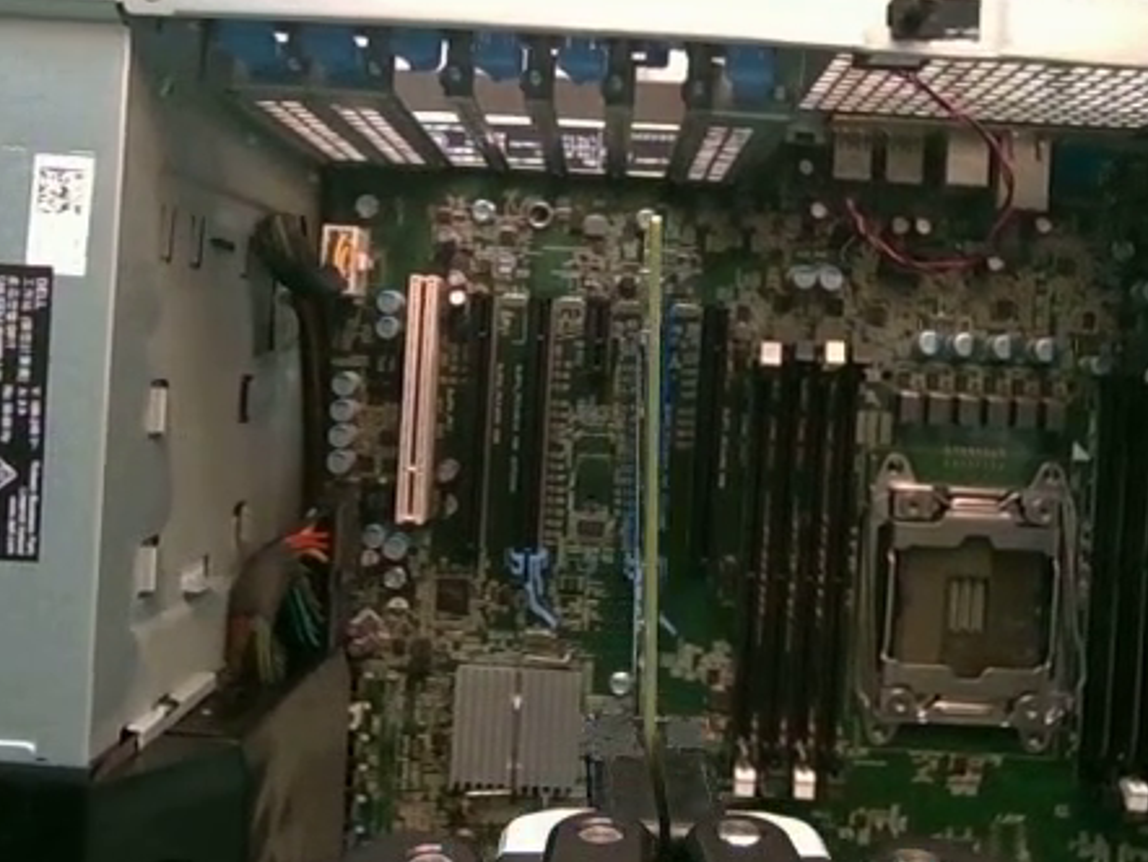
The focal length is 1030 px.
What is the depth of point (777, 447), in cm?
36.2
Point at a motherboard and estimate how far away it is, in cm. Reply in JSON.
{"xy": [749, 450], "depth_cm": 36.2}
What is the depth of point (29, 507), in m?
0.219
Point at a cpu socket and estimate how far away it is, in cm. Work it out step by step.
Position in the image: (962, 614)
Endpoints: (960, 726), (975, 490)
Size in the image = √((975 − 960)² + (726 − 490)²) = 236 px
True size ≈ 8.3 cm
Distance from the camera = focal length × true size / size in the image = 1030 × 8.3 / 236 = 36.2 cm
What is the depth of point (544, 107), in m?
0.266
